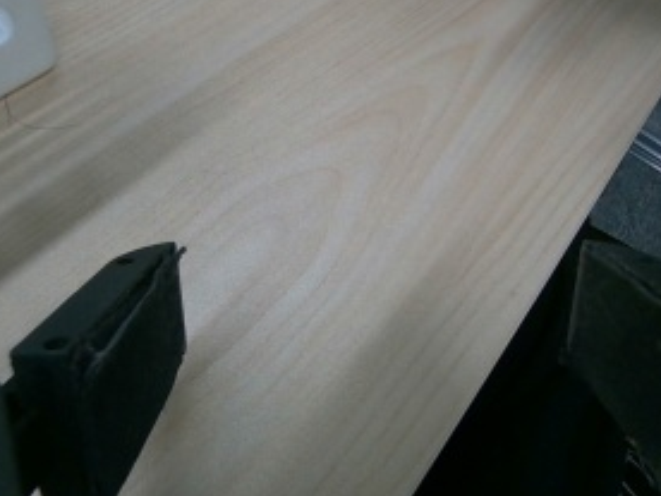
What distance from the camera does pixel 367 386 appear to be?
0.382 ft

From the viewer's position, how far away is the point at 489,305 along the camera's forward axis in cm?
13.1

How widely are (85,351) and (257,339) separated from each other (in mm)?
58

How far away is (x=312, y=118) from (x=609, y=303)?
0.317 feet

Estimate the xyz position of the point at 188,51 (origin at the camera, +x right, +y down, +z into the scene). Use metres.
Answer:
(-0.043, -0.059, 0.155)

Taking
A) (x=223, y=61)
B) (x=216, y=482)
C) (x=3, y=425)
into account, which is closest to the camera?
(x=3, y=425)

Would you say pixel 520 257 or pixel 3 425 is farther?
pixel 520 257

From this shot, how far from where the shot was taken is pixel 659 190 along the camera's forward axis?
3.324 ft

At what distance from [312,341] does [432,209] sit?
2.00 inches

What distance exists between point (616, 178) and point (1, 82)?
3.584 ft

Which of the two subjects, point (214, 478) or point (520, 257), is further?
point (520, 257)

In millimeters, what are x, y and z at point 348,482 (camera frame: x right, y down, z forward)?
(4, 48, 106)

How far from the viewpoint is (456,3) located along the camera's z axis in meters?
0.189

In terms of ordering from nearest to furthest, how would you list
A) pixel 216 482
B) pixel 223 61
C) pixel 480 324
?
pixel 216 482 < pixel 480 324 < pixel 223 61

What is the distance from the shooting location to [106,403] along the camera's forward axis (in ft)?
0.212

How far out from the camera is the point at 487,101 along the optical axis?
16.7 centimetres

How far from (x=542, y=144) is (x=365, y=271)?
0.251 feet

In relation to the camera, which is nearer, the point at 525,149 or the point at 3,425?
the point at 3,425

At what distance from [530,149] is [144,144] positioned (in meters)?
0.113

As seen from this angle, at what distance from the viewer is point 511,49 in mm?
182

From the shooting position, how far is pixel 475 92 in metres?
0.168

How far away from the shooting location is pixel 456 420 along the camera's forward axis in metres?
0.116

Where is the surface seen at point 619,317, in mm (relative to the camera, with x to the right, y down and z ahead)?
(44, 11, 79)
